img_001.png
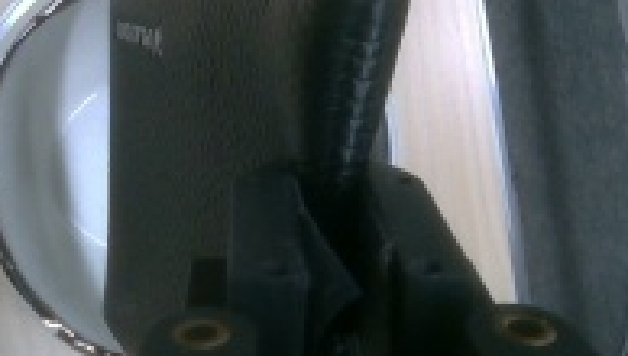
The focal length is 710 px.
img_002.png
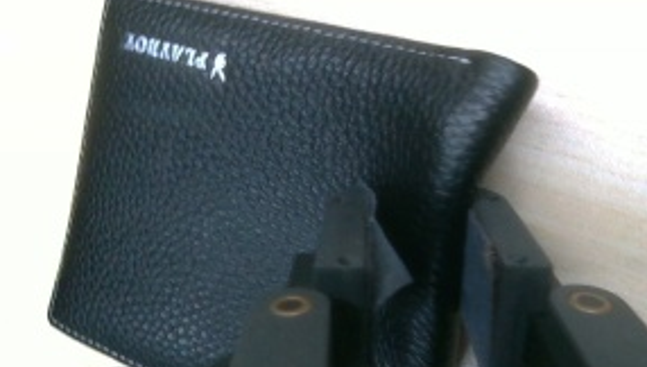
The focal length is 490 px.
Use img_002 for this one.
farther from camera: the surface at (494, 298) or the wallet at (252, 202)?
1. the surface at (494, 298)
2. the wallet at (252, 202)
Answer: 2
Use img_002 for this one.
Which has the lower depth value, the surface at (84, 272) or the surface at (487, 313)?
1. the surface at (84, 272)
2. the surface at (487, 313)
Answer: 2
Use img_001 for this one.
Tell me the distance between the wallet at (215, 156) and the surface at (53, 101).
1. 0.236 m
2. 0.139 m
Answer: 2
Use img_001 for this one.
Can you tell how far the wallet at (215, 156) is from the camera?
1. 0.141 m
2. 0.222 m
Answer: 1
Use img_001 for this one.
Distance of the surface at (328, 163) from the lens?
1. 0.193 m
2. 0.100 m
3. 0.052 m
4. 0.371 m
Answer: 2
